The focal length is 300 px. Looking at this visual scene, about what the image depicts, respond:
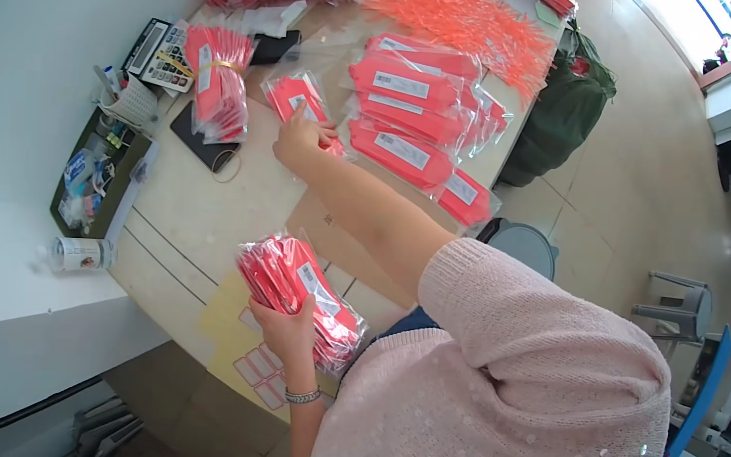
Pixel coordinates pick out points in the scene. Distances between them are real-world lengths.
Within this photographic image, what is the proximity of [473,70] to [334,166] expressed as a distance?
39.4 cm

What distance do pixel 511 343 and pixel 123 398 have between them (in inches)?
88.31

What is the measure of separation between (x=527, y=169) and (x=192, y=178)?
1.138 metres

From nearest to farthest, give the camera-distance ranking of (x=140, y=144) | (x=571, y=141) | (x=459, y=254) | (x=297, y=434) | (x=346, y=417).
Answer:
(x=459, y=254) → (x=346, y=417) → (x=297, y=434) → (x=140, y=144) → (x=571, y=141)

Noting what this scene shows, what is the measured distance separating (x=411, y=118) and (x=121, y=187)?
1.988 ft

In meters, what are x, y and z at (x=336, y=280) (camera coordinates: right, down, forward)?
(-0.049, 0.087, 0.506)

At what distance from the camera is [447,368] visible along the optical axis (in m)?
0.235

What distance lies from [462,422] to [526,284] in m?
0.106

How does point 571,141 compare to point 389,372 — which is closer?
point 389,372

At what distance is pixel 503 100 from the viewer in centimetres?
54.5

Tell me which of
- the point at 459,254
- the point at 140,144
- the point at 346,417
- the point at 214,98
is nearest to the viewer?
the point at 459,254

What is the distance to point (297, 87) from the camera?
507mm

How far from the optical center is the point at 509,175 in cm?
117.2

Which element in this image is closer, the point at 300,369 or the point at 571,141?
the point at 300,369

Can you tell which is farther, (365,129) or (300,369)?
(365,129)

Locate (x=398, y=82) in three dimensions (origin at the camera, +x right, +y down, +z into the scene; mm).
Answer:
(61, -255, 486)

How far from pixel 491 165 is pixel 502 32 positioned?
357 millimetres

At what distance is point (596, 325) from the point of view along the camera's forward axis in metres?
0.139

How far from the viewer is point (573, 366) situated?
12.8cm

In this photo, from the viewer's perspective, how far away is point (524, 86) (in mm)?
548

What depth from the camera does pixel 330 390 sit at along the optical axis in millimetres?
415

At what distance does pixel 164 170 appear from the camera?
0.507 metres

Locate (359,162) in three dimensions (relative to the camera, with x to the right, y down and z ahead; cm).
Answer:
(-1.0, -11.6, 52.9)
